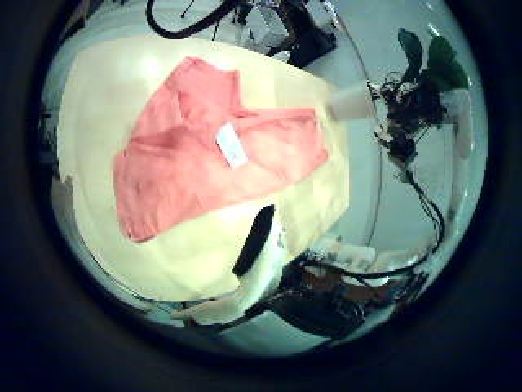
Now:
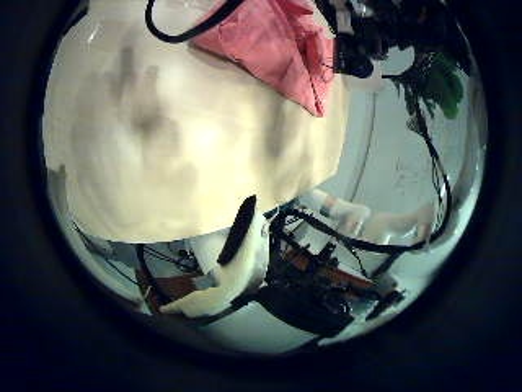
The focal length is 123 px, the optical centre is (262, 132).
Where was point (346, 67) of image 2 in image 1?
moved
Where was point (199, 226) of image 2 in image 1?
[218, 290]
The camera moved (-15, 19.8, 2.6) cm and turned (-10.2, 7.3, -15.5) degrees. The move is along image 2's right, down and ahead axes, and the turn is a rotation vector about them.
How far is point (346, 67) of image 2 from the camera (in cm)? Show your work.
In image 1: it moved, so can't triangulate
Depth by eye ≈ 15.3 cm
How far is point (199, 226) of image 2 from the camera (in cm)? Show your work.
In image 1: (218, 290)
Lens distortion: too large to triangulate
Depth by eye ≈ 19.3 cm
